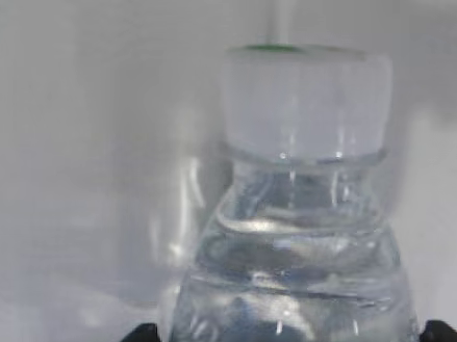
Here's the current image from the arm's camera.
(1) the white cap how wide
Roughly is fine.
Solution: 27 millimeters.
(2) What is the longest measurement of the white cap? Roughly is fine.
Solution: 41 millimeters.
